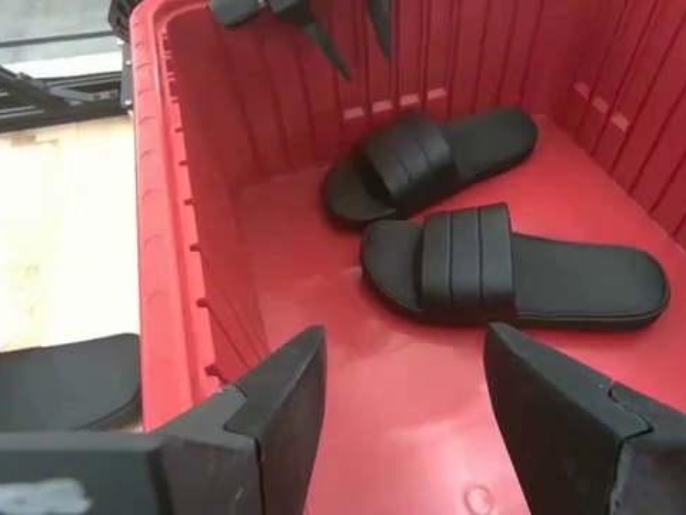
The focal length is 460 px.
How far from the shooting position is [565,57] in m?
0.490

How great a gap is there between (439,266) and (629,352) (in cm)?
16.7

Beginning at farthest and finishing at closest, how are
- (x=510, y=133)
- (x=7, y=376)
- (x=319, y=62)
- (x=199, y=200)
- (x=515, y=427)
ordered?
(x=510, y=133)
(x=319, y=62)
(x=7, y=376)
(x=199, y=200)
(x=515, y=427)

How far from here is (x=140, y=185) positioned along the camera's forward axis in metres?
0.234

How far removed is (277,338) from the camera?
39.6 centimetres

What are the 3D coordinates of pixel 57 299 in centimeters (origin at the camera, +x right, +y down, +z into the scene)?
(-26.4, 3.9, 44.0)

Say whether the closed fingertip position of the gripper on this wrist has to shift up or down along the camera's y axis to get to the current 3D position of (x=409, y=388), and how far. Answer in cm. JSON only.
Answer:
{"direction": "down", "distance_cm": 8.3}

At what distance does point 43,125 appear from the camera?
621 mm

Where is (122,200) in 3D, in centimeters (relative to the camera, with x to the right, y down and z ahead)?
(-24.4, -6.3, 52.7)

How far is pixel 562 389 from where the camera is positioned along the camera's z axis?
0.233 ft

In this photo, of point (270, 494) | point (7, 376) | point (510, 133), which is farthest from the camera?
point (510, 133)

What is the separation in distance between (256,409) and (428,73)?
18.71 inches

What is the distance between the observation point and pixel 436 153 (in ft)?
1.461

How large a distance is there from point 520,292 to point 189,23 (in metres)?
0.340

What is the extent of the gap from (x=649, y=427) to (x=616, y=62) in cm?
48.7

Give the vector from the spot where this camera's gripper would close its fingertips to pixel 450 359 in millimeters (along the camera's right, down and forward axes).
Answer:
(72, 64, 265)

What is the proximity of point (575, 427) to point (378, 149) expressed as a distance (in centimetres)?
42.2

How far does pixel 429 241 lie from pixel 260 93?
0.690 feet

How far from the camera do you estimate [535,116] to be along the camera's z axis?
55.2cm

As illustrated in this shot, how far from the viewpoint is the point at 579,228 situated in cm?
44.4

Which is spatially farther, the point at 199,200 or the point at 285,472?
the point at 199,200

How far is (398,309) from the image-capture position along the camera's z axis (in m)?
0.397

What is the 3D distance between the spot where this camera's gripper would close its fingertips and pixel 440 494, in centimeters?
25.3

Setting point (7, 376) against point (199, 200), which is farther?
point (7, 376)

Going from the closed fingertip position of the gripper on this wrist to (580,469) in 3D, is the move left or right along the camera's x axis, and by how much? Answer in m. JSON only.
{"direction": "right", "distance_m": 0.020}

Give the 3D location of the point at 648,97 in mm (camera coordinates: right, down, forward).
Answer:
(278, -145, 409)
